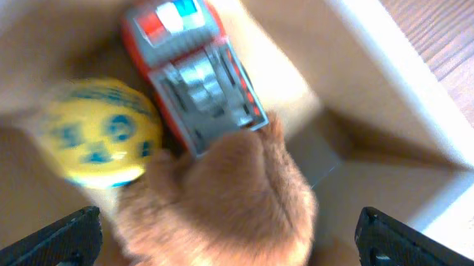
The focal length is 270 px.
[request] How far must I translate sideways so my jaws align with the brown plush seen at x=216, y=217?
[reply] Left 0.3 cm.
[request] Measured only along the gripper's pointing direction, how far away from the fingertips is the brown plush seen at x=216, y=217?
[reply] 2.2 cm.
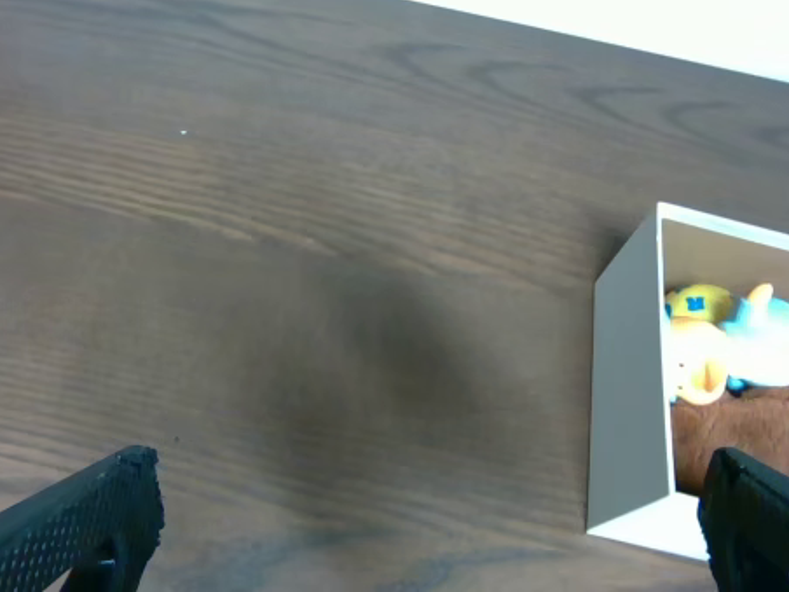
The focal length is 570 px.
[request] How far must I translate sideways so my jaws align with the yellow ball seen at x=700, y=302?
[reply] Right 18.2 cm.
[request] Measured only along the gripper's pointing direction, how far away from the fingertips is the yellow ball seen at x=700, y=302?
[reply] 25.6 cm.
